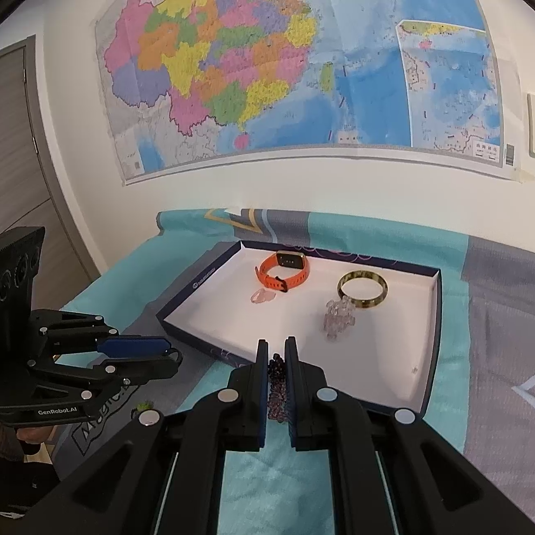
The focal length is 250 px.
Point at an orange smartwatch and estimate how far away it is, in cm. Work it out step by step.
Position in the image: (287, 259)
Endpoints: (262, 283), (306, 258)
Apparent size = sqrt((306 - 262)^2 + (283 - 258)^2) = 51 px
Physical size ≈ 7.0 cm
Depth = focal length * physical size / apparent size = 250 * 7.0 / 51 = 34.3 cm
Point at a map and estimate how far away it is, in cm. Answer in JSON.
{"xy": [203, 80], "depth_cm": 33.6}
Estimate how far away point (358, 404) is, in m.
0.072
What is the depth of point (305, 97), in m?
0.289
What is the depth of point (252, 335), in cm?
27.3
